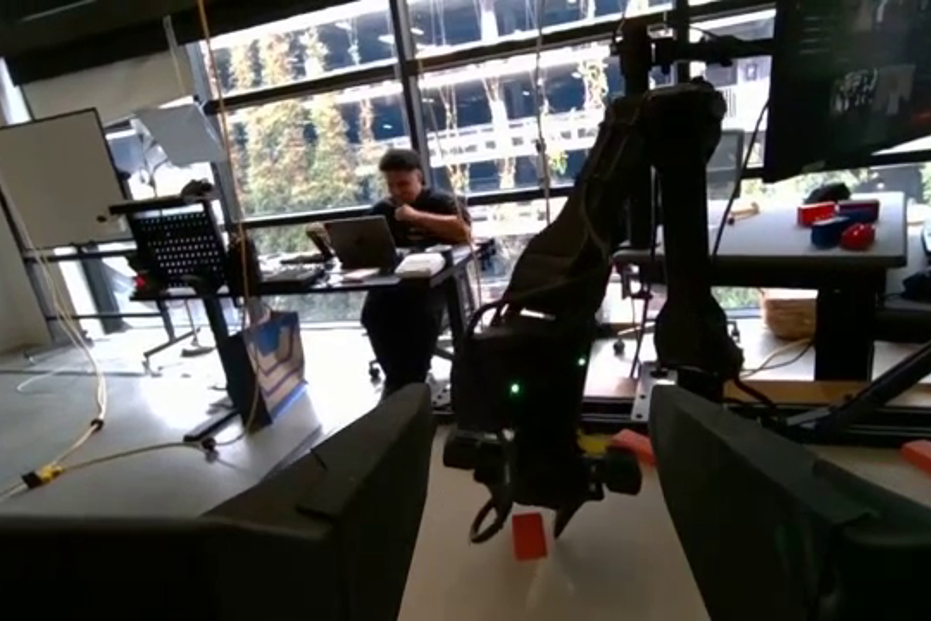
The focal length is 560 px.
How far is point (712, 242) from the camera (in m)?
1.036
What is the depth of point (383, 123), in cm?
341.0
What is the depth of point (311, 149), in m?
3.569
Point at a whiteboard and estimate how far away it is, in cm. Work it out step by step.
Position in the image: (47, 154)
Edge pixels: (40, 119), (71, 243)
Size in the image = √((71 − 40)² + (243 − 119)²) = 128 px
Real size ≈ 80.9 cm
Distance from the camera = focal length × real size ÷ size in the image = 560 × 80.9 ÷ 128 = 353.9 cm
